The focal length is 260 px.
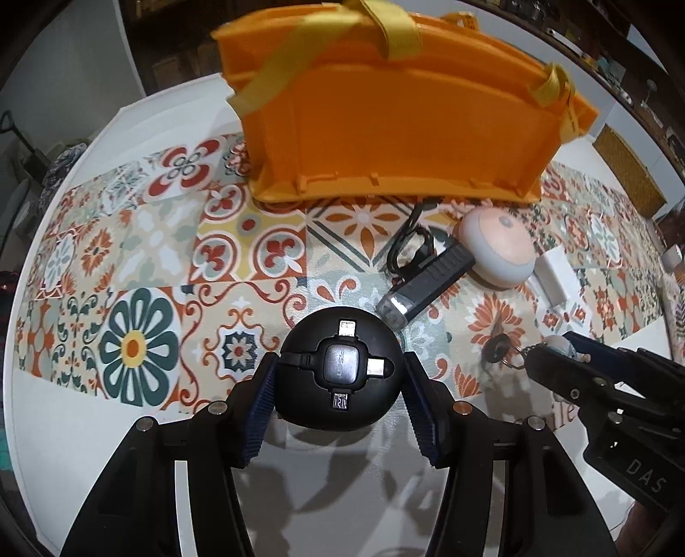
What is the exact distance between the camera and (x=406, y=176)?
0.665 ft

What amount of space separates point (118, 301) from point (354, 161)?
0.23m

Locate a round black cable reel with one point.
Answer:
[341, 369]

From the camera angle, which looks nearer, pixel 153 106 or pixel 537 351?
pixel 537 351

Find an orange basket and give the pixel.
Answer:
(402,129)

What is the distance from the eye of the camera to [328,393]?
10.0 centimetres

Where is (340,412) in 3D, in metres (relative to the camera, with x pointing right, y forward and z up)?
(0.000, 0.099, -0.049)

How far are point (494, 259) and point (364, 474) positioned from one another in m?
0.17

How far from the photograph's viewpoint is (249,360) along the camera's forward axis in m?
0.16

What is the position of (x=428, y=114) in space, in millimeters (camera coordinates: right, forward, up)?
(59, 138, 117)

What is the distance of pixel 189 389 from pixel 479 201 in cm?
28.6

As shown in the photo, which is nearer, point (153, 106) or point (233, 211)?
point (233, 211)

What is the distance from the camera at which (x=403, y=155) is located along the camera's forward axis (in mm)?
181

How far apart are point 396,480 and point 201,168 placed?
32.0cm

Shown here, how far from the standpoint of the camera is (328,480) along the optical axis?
128 mm

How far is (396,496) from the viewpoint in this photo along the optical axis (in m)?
0.12

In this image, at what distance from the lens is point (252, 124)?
15.5cm

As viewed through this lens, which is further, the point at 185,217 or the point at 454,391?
the point at 185,217

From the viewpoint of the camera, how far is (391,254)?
0.593 ft
